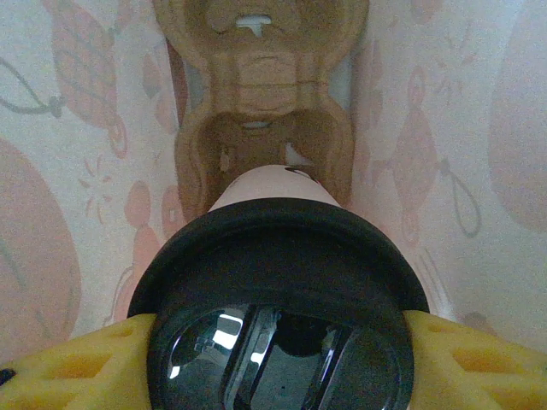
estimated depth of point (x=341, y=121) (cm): 17.9
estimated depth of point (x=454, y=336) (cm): 7.5
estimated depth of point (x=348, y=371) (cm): 7.8
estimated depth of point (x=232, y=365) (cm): 7.7
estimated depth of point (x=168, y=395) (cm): 7.8
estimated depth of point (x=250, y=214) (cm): 8.3
